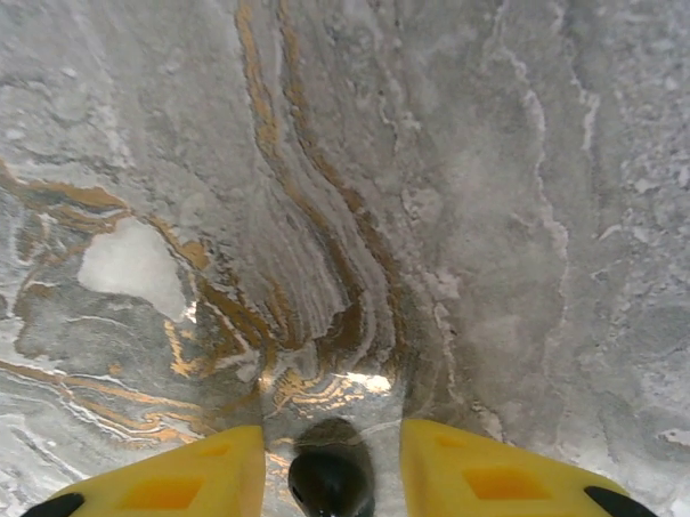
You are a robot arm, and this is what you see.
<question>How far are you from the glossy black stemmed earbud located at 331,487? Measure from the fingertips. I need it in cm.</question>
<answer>0.9cm</answer>
